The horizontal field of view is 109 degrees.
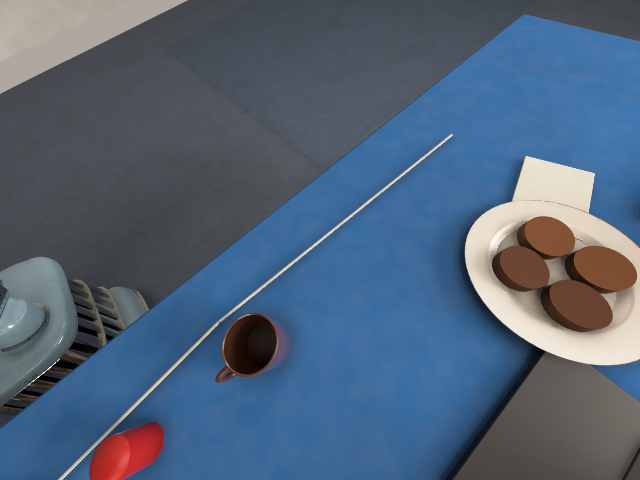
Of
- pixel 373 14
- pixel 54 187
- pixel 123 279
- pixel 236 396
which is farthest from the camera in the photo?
pixel 373 14

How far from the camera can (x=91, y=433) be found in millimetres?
402

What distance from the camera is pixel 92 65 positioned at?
107.38 inches

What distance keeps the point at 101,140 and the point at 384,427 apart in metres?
2.925

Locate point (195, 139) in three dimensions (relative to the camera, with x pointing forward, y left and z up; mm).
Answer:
(1881, 1033, 834)

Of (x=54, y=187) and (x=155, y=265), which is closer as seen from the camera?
(x=155, y=265)

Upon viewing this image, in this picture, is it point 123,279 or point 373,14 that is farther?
point 373,14

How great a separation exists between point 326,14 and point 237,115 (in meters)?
1.733

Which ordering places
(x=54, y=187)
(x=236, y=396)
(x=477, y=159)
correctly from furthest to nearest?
1. (x=54, y=187)
2. (x=477, y=159)
3. (x=236, y=396)

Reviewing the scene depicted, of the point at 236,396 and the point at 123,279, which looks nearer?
the point at 236,396

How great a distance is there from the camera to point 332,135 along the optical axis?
169.1 cm

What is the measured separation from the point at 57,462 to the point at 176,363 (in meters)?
0.240

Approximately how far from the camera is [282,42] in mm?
2378

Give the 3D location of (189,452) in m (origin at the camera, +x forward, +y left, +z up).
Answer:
(0.372, 0.214, -0.349)

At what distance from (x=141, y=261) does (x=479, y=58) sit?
191.3 cm

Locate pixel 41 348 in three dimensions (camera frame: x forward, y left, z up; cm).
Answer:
(72.8, 89.4, -34.8)

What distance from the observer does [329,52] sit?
7.157 feet

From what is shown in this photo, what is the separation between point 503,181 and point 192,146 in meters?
2.072

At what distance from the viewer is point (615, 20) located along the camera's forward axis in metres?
1.855

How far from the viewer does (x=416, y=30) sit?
7.068ft

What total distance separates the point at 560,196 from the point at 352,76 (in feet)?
6.617

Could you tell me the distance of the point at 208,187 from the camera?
1.630 m

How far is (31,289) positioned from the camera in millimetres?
828
